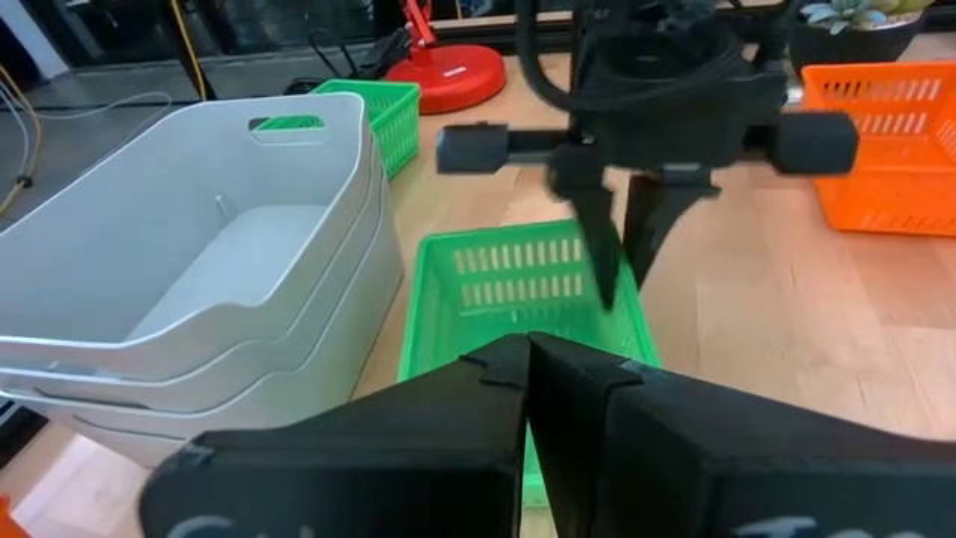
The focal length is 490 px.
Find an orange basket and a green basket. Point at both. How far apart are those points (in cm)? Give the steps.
Orange basket: at (894, 196), depth ≈ 30.3 cm
Green basket: at (502, 284), depth ≈ 31.1 cm
Offset across the image ≈ 25.4 cm
Depth offset = 31.1 - 30.3 = 0.8 cm
Straight-line distance = √(offset across the image² + depth offset²) = √(25.4² + 0.8²) = 25.4 cm
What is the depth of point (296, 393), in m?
0.24
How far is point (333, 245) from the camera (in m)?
0.26
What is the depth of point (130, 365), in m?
0.19
